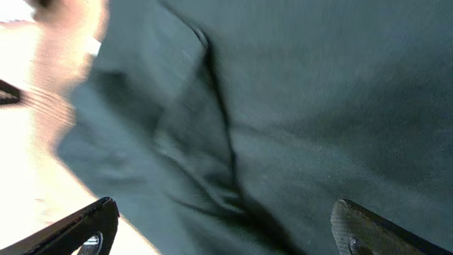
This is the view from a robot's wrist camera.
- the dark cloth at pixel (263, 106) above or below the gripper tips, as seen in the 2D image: above
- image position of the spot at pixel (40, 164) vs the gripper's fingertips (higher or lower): higher
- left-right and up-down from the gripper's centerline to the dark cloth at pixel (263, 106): right 1in, up 1in
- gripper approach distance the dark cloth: 3in
